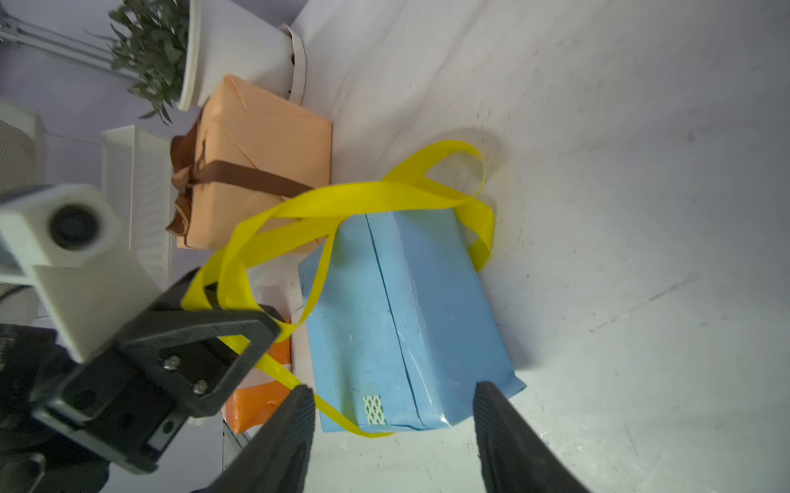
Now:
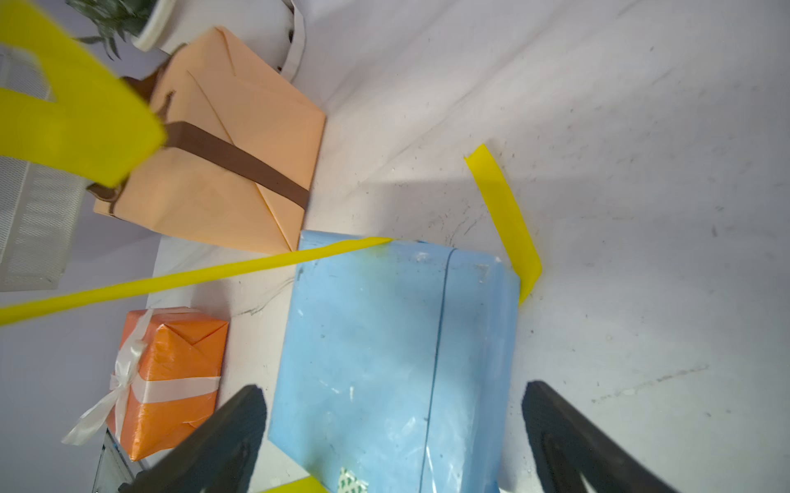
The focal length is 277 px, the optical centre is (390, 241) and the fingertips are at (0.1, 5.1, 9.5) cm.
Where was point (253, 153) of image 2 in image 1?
[273, 171]
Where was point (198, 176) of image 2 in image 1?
[235, 200]
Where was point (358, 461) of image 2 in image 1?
[369, 381]
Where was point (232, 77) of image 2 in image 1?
[245, 114]
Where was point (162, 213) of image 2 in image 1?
[214, 236]
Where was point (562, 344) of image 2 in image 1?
[557, 283]
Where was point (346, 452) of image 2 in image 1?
[361, 383]
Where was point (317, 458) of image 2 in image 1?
[347, 403]
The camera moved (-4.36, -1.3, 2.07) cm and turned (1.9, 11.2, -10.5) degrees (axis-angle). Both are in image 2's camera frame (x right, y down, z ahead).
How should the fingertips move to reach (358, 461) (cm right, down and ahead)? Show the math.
Same point in image 1: (369, 381)
Lens distortion: small
With the camera's turn undone = (369, 381) rotated by (-1.9, -11.2, 10.5) degrees = (284, 388)
Shift in x = 284 - 358 = -74 px
Pixels from centre = 284 - 390 = -106 px
Depth = (focal length * move right - pixels from centre * move ahead) / shift = (277 * (-4.36) - (-106) * 2.07) / (-74) = (-1207.72 - (-219.42)) / (-74) = -988.3 / (-74) = 13.4 cm
Right of the camera ≈ -1.5 cm
Down from the camera ≈ 10.0 cm
From the fingertips = (right, down, depth) - fingertips = (-1.5, 10.0, 13.4) - (0.1, 5.1, 9.5) = (-1.6, 4.9, 3.9) cm
Between the fingers? no
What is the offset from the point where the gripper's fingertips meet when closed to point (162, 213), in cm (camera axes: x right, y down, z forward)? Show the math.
Same point in image 1: (214, 236)
Lens distortion: small
With the camera's turn undone = (214, 236) rotated by (-1.9, -11.2, 10.5) degrees = (131, 202)
Shift in x = 131 - 162 = -31 px
Pixels from centre = 131 - 390 = -259 px
Depth = (focal length * move right - pixels from centre * move ahead) / shift = (277 * (-4.36) - (-259) * 2.07) / (-31) = (-1207.72 - (-536.13)) / (-31) = -671.59 / (-31) = 21.7 cm
Right of the camera ≈ -17.9 cm
Down from the camera ≈ -2.0 cm
From the fingertips = (right, down, depth) - fingertips = (-17.9, -2.0, 21.7) - (0.1, 5.1, 9.5) = (-18.0, -7.1, 12.2) cm
Between the fingers? no
